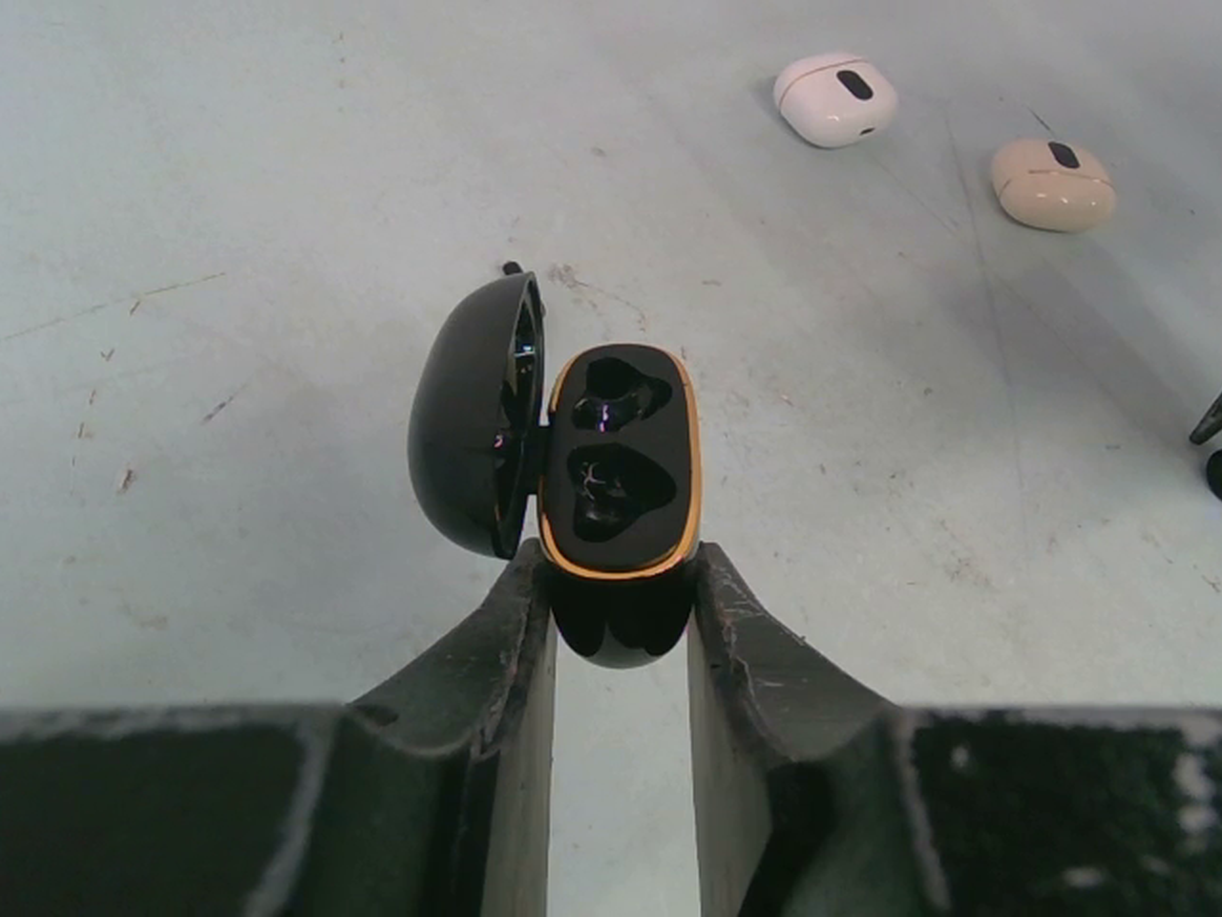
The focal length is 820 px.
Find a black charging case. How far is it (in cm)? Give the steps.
Position in the image: (608, 459)
Endpoints: (420, 384), (697, 546)
Span in the image = √((697 − 420)² + (546 − 384)²) = 321 px
Actual span ≈ 4.2 cm
Depth = focal length × actual span / span in the image = 820 × 4.2 / 321 = 10.7 cm
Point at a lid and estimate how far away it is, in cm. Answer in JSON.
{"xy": [480, 396], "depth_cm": 10.5}
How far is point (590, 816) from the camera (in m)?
0.207
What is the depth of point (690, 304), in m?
0.302
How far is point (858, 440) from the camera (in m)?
0.286
